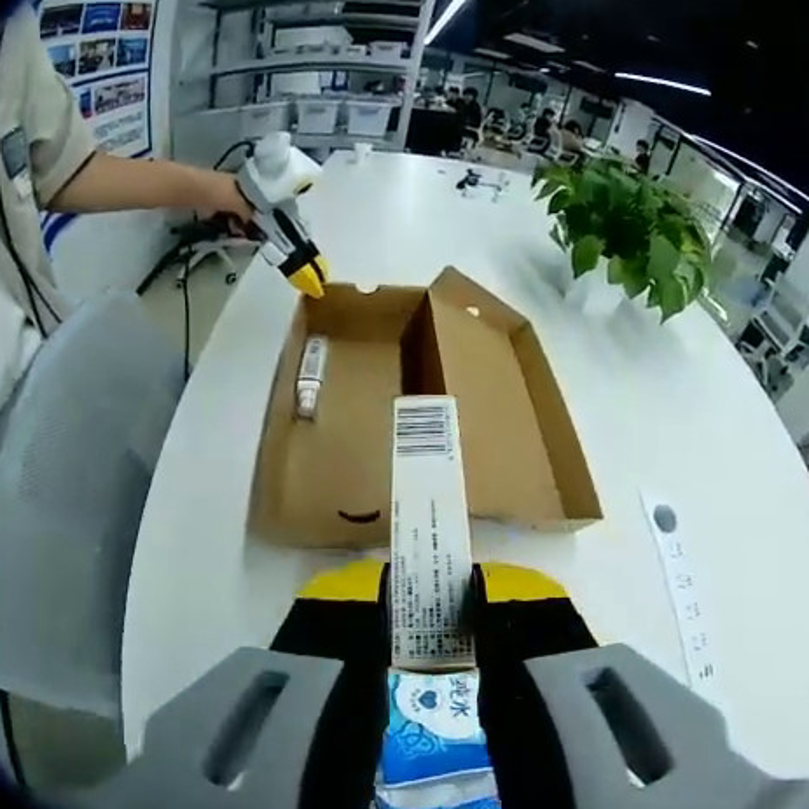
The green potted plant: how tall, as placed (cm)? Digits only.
27.2
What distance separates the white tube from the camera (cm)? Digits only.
39.4
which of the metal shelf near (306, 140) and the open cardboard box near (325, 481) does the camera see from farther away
metal shelf
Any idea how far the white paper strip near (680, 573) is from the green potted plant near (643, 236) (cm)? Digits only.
50.3
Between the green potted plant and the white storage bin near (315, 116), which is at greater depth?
white storage bin
